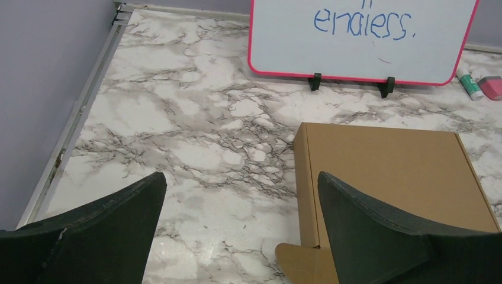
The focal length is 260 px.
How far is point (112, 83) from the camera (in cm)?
46.3
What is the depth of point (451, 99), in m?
0.542
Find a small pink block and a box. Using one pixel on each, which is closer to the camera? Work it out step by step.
Small pink block: pixel (486, 81), depth ~ 55.6 cm
Box: pixel (406, 165), depth ~ 37.2 cm
Compare the depths: 37.2 < 55.6
Closer: box
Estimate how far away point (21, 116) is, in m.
0.361
